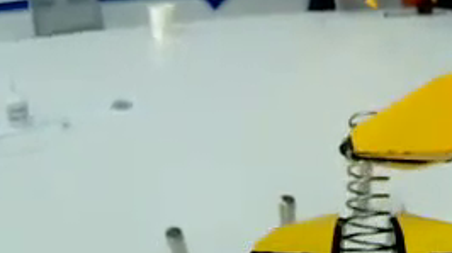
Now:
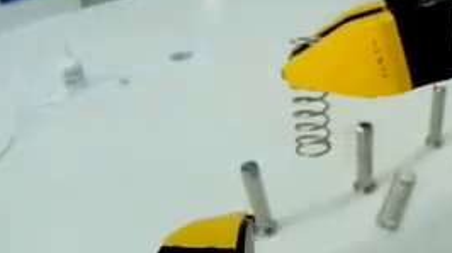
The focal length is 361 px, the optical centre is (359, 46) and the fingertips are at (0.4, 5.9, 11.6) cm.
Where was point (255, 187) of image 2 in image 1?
[179, 251]
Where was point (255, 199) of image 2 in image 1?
out of view
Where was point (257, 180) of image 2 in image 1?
[181, 245]
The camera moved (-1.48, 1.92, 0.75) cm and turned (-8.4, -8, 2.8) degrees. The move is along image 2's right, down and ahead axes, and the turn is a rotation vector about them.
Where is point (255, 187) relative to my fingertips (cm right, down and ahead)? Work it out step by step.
Same point in image 1: (179, 251)
Lens distortion: too large to triangulate
Depth: about 19.7 cm
Right of the camera: about -6.2 cm
Down from the camera: about 8.4 cm
From the fingertips = (right, down, depth) - fingertips = (-6.2, 8.4, 19.7) - (0.4, 5.9, 11.6) = (-6.6, 2.5, 8.1) cm
Between the fingers? no
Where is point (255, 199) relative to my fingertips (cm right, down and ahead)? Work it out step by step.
Same point in image 1: out of view, so can't triangulate
Depth: about 20.0 cm
Right of the camera: about -6.3 cm
Down from the camera: about 9.4 cm
From the fingertips = (right, down, depth) - fingertips = (-6.3, 9.4, 20.0) - (0.4, 5.9, 11.6) = (-6.7, 3.5, 8.4) cm
Between the fingers? no
